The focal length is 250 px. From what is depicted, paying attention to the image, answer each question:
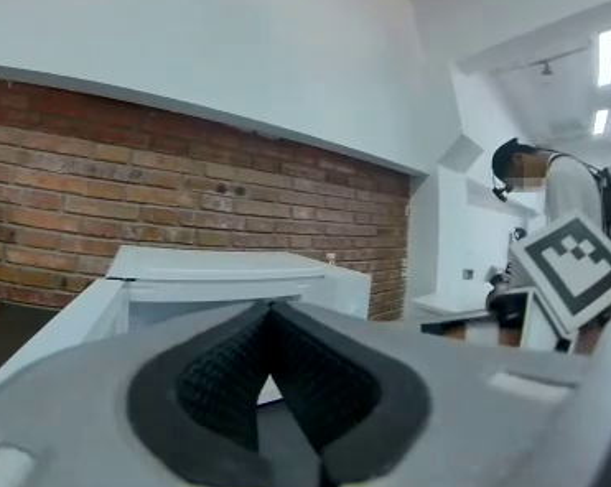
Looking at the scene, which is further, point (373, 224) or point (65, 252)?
point (373, 224)

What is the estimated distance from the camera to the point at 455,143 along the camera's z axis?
119.7 centimetres

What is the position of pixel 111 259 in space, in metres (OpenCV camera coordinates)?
(-0.583, 0.075, 0.634)

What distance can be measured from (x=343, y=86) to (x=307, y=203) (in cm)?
53.3

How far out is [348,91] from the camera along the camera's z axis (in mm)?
942

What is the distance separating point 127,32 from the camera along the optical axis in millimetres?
439

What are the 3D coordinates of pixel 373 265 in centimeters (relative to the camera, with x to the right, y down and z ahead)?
(34.6, 11.9, 129.7)

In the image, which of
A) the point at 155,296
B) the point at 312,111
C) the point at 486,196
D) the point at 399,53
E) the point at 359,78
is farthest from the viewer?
the point at 486,196

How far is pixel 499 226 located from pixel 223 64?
10.498ft

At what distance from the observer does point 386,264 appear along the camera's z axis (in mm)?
1358

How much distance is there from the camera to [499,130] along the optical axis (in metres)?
2.274

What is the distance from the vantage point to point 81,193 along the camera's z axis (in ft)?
1.818

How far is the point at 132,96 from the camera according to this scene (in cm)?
52.9

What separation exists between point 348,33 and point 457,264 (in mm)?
1411

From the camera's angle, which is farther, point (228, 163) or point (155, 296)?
point (228, 163)

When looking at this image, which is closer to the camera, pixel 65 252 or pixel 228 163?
pixel 65 252

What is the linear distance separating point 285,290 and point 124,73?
712 mm

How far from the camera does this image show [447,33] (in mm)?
1180

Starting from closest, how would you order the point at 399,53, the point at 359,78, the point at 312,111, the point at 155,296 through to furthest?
the point at 155,296 → the point at 312,111 → the point at 359,78 → the point at 399,53

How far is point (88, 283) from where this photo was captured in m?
0.602

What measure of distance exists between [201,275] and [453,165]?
5.091ft

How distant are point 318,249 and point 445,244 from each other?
774 millimetres

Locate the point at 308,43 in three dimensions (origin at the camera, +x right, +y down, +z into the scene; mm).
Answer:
(37, -805, 806)
